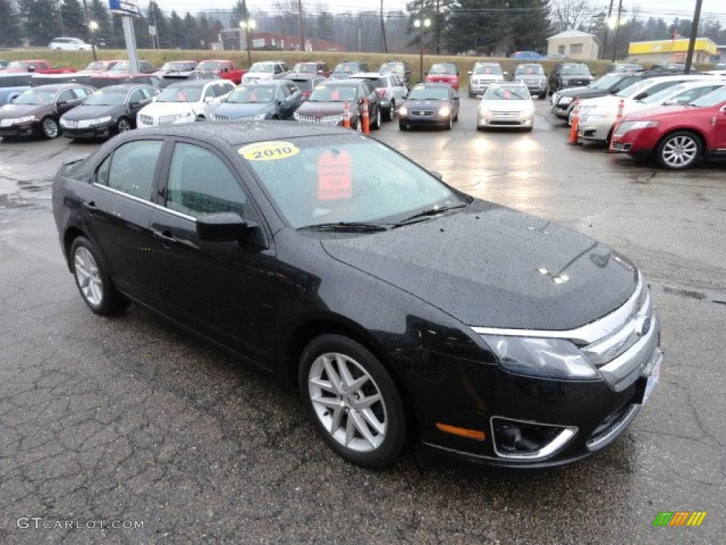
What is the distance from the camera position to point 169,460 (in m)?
2.78

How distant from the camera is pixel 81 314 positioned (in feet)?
14.9

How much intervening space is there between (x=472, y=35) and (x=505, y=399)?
6316cm

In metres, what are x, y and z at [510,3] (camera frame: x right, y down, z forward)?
(16.07, -29.17, 58.84)

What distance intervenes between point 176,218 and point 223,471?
155cm

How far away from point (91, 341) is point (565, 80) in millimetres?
27446

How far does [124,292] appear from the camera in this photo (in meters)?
4.04

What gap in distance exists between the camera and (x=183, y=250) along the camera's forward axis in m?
3.28

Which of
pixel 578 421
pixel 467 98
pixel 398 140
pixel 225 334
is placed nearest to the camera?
pixel 578 421

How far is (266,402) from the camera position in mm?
3273

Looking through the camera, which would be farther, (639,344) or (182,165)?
(182,165)

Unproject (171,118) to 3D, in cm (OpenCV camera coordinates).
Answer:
(-513, -412, 1452)

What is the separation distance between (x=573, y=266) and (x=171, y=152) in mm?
2550

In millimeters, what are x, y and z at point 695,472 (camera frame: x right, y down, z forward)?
(1589, 955, 2590)

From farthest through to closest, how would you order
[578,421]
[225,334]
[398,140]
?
[398,140]
[225,334]
[578,421]

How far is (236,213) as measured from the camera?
292cm

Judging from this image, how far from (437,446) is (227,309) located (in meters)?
1.44

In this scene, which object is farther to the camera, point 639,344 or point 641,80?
point 641,80

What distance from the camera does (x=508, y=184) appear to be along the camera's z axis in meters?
9.33

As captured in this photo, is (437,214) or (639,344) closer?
(639,344)

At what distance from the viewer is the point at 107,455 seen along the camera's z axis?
2.81 meters

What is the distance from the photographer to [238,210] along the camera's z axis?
3010 mm

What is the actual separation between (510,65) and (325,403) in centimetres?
4918
